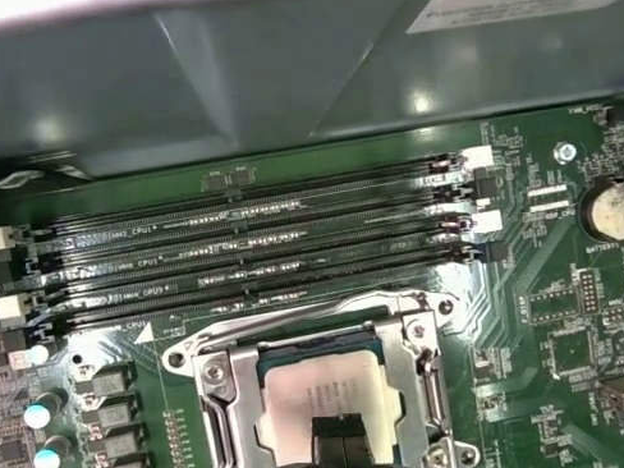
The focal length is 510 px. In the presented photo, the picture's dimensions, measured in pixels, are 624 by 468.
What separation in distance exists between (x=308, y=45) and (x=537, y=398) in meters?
0.165

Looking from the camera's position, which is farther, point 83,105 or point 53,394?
point 53,394

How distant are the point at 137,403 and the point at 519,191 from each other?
0.151 m

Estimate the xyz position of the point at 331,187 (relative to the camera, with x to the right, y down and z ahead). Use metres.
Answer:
(0.007, -0.016, 0.170)

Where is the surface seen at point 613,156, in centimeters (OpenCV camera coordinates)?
(10.9, -2.8, 18.3)

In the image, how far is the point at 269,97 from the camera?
0.327ft

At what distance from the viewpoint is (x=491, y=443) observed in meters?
0.183

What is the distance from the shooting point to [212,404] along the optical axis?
16.7 cm

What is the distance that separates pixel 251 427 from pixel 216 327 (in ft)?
0.114

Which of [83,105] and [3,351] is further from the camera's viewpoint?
[3,351]

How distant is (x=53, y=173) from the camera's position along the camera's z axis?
154 millimetres

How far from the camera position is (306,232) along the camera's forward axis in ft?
0.559

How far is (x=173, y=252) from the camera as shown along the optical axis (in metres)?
0.166

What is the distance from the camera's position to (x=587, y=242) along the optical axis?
18.4 centimetres

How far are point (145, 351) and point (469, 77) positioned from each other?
0.424 ft

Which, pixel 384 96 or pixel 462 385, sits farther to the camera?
pixel 462 385

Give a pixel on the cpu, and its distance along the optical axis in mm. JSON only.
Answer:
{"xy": [325, 398], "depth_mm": 167}

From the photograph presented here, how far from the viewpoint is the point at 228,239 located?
0.551 ft
